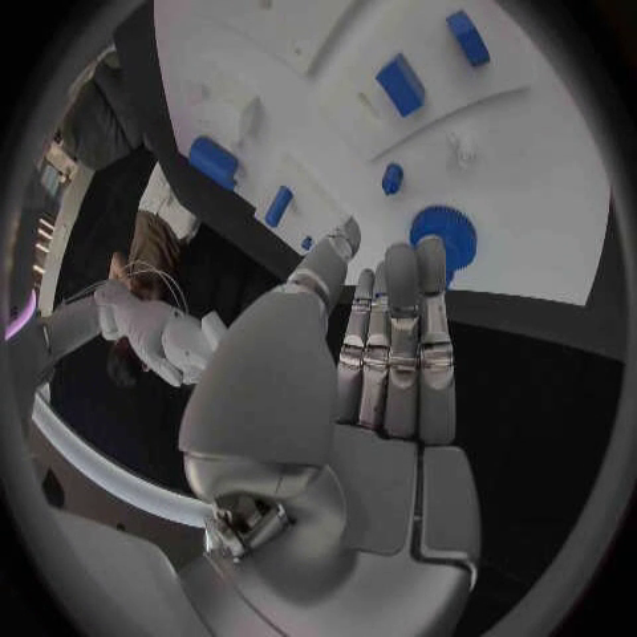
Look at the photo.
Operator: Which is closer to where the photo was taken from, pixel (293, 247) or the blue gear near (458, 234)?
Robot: The blue gear near (458, 234) is closer to the camera.
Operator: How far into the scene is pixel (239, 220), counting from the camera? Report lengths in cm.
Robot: 39.3 centimeters from the camera.
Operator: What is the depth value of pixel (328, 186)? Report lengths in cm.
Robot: It's roughly 16.0 centimeters from the lens.
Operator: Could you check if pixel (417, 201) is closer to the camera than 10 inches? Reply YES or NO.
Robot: YES
